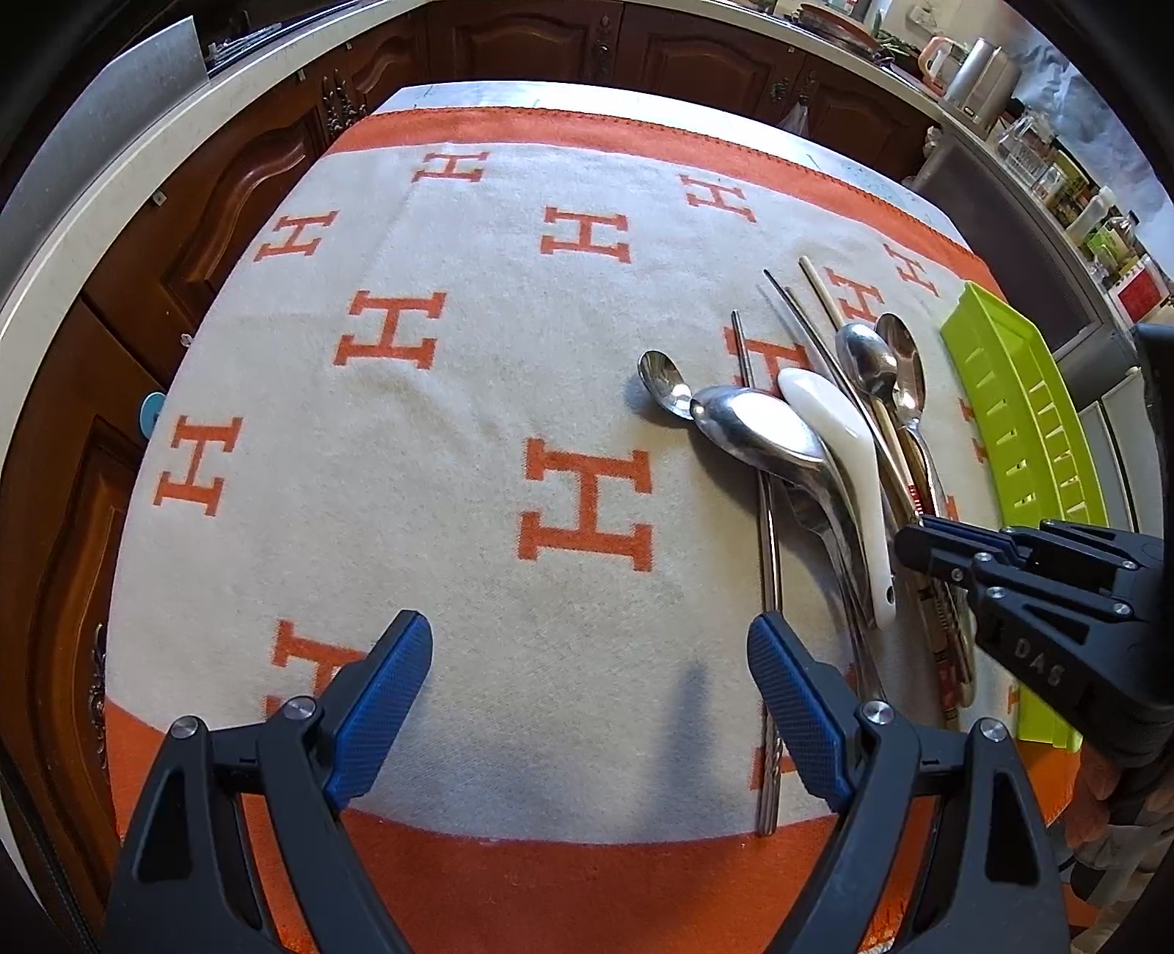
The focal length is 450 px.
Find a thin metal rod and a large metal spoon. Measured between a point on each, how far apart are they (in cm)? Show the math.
Thin metal rod: pixel (768, 544), depth ≈ 15.9 cm
Large metal spoon: pixel (662, 379), depth ≈ 17.0 cm
Gap across the image ≈ 7.5 cm
Depth gap = 17.0 - 15.9 = 1.1 cm
Straight-line distance = √(gap across the image² + depth gap²) = √(7.5² + 1.1²) = 7.6 cm
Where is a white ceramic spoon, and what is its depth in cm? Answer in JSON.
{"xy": [813, 395], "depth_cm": 17.1}
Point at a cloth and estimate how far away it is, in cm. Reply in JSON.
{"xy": [409, 409], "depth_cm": 16.3}
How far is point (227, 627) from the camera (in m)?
0.125
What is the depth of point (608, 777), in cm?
12.7
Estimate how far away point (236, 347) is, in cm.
16.5
